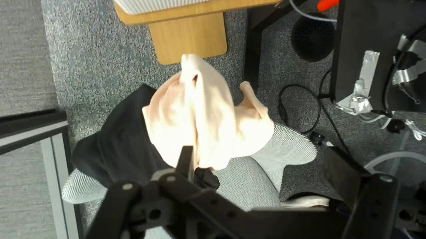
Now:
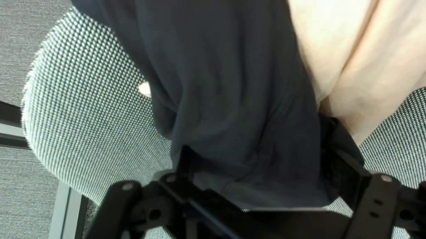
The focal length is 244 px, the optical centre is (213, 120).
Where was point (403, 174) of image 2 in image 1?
[260, 158]
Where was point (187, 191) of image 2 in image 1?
on the gripper
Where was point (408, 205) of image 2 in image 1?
on the gripper
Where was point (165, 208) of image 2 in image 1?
on the gripper
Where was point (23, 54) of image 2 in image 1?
out of view
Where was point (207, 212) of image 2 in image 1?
on the gripper
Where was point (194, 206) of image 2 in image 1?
on the gripper
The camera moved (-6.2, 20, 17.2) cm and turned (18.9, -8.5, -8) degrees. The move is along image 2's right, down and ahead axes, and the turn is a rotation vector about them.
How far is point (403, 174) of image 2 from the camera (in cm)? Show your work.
Same point in image 1: (260, 158)
Lens distortion: small
With the camera's turn undone = (260, 158) rotated by (-18.9, 8.5, 8) degrees = (295, 263)
Shift in x = 295 − 403 = -108 px
Pixels from centre = 295 − 213 = 82 px
Depth = (focal length × move right − pixels from centre × move ahead) ÷ shift = (244 × (-6.2) − 82 × 17.2) ÷ (-108) = (-1512.8 − 1410.4) ÷ (-108) = -2923.2 ÷ (-108) = 27.1 cm
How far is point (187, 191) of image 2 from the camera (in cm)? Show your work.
Same point in image 1: it moves with the camera, so can't triangulate
Estimated depth ≈ 10.4 cm
